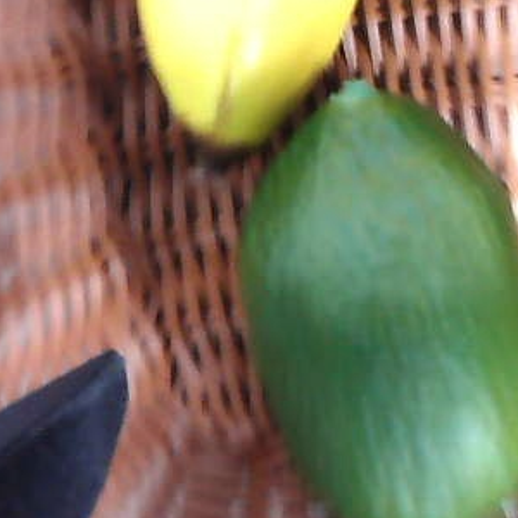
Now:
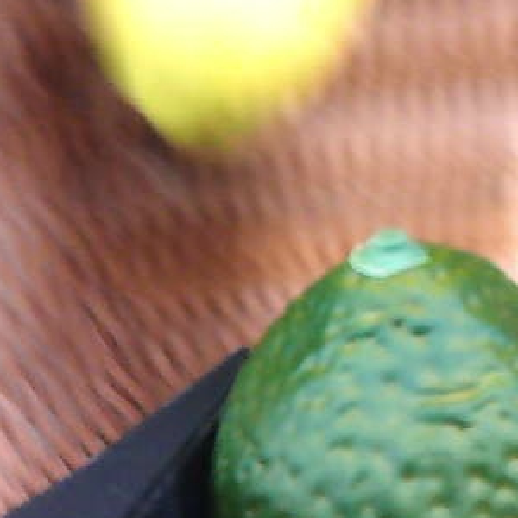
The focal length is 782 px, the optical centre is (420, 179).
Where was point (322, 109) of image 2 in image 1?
hidden
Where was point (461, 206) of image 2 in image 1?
hidden
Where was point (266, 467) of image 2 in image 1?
moved
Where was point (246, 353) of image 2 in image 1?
on the gripper
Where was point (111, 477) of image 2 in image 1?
on the gripper
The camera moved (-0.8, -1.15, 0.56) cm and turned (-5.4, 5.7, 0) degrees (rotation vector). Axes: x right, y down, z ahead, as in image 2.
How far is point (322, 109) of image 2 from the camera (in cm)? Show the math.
Same point in image 1: hidden, so can't triangulate
Depth ≈ 16.7 cm
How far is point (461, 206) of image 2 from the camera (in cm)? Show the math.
Same point in image 1: hidden, so can't triangulate
Depth ≈ 17.4 cm
